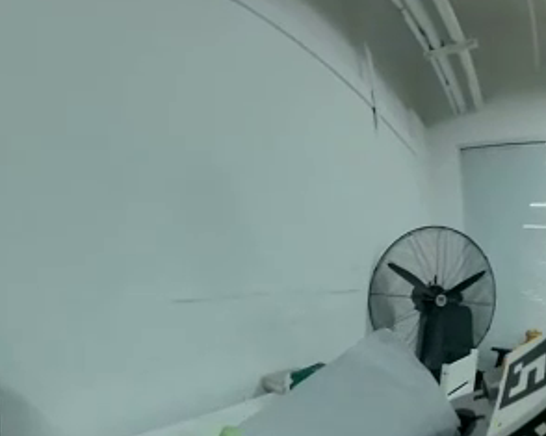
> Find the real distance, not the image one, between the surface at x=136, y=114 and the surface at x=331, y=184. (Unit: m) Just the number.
0.83
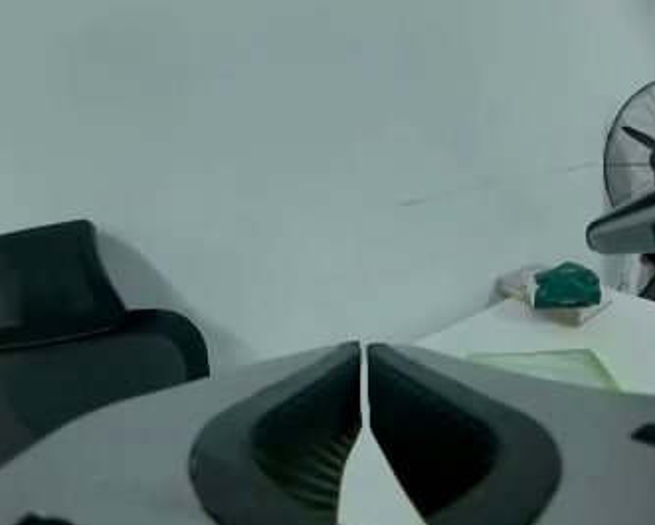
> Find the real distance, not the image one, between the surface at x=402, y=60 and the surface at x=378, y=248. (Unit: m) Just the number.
0.43
